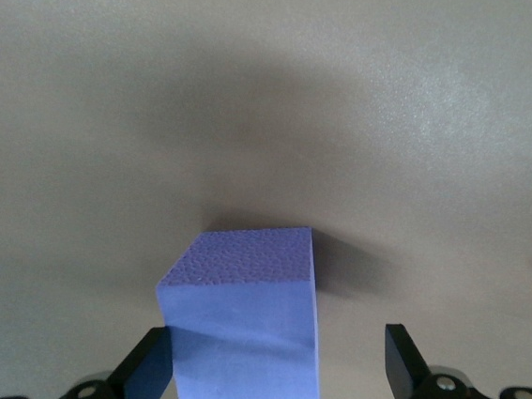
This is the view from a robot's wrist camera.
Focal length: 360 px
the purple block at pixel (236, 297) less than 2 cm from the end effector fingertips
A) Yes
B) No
B
